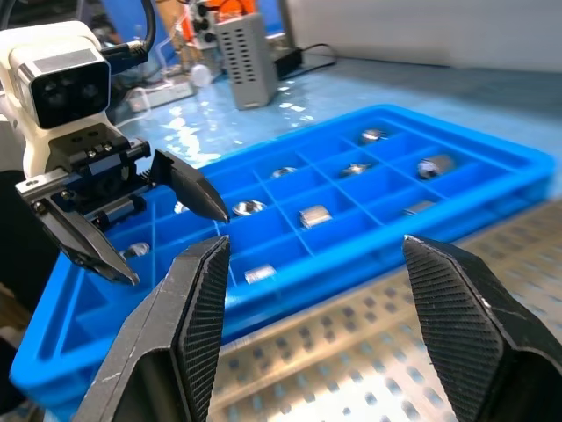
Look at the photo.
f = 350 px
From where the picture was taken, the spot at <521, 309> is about 7 cm away.
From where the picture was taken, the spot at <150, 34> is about 23 cm away.
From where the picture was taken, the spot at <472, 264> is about 8 cm away.
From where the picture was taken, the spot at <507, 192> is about 21 cm away.
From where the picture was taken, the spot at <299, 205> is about 30 cm away.
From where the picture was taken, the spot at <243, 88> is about 75 cm away.
